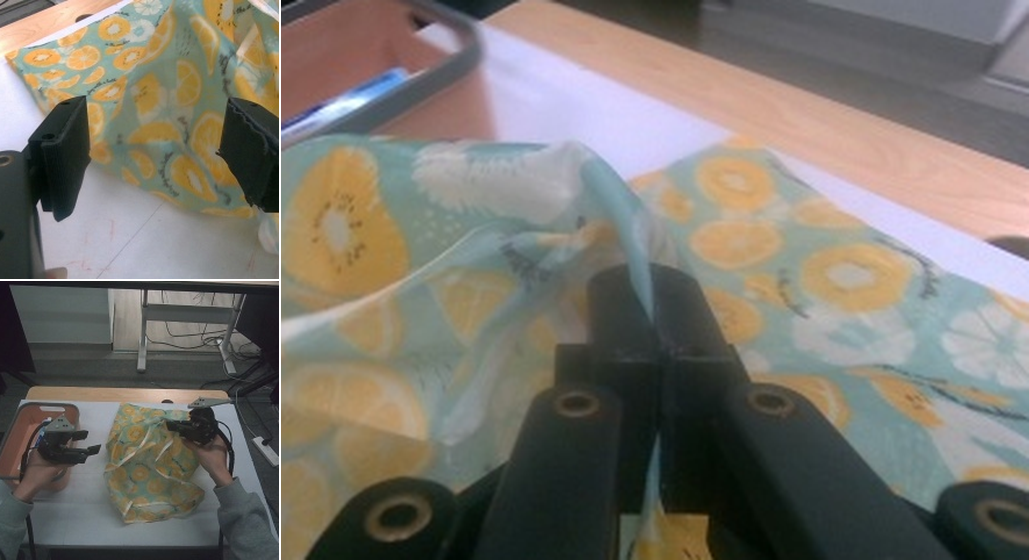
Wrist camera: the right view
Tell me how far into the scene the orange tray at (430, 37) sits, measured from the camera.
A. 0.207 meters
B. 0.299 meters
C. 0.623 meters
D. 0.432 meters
D. 0.432 meters
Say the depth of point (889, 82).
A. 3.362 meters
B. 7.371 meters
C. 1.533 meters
C. 1.533 meters
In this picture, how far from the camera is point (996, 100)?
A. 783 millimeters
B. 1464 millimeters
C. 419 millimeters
B. 1464 millimeters
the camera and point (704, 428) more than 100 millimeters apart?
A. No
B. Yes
A. No
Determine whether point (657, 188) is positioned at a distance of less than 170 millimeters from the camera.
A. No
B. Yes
A. No
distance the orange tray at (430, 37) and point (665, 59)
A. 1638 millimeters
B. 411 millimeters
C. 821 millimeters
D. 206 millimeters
D. 206 millimeters
